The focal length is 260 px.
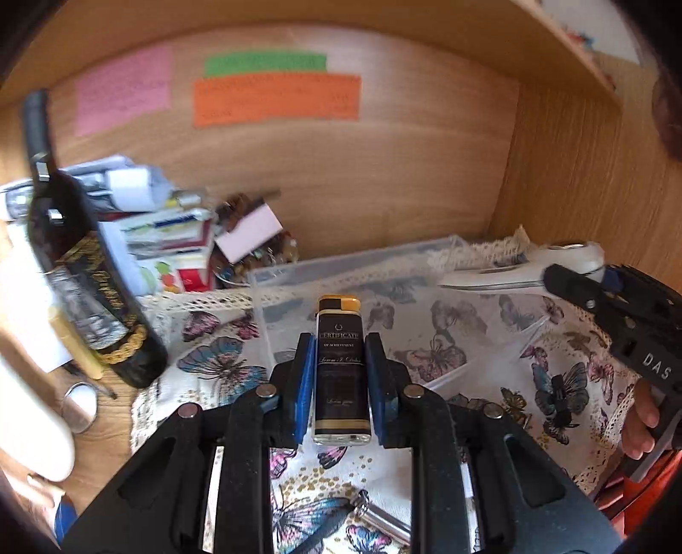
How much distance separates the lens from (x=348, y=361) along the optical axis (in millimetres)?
104

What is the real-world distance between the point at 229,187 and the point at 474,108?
0.394m

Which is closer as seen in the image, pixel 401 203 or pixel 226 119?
pixel 226 119

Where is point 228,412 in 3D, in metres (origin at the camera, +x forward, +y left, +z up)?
(0.068, 0.036, -0.043)

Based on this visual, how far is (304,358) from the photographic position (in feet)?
0.306

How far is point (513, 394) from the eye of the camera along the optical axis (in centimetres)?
20.9

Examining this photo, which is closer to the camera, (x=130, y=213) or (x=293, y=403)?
(x=293, y=403)

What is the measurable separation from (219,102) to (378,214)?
28.1 cm

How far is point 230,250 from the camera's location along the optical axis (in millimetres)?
269

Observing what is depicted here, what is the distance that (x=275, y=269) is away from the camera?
241 mm

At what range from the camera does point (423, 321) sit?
0.292 m

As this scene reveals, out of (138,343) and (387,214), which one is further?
(387,214)

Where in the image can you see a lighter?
(340, 367)

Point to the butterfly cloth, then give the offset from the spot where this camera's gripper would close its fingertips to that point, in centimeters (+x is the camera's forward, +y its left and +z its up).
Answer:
(448, 350), offset (12.8, -11.6, -4.7)

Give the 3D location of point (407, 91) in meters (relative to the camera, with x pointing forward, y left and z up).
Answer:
(0.284, -0.090, 0.252)

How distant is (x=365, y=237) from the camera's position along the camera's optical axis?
41.5cm

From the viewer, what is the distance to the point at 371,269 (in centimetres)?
34.3

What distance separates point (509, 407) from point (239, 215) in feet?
1.132

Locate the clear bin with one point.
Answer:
[384, 277]

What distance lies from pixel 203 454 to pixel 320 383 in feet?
0.177
